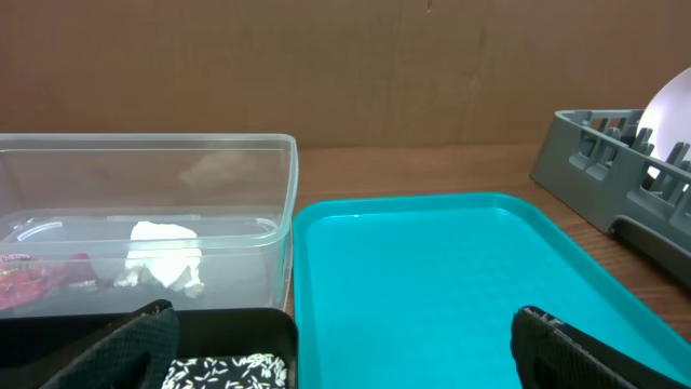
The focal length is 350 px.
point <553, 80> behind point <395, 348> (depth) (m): 0.335
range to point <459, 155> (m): 0.610
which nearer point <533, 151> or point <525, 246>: point <525, 246>
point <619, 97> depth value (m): 0.645
